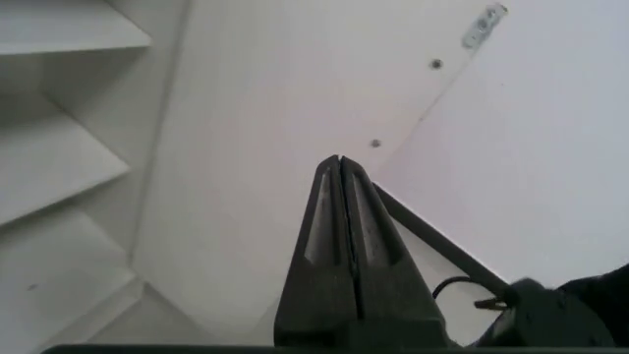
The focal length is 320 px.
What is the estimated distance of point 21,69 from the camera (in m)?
0.327
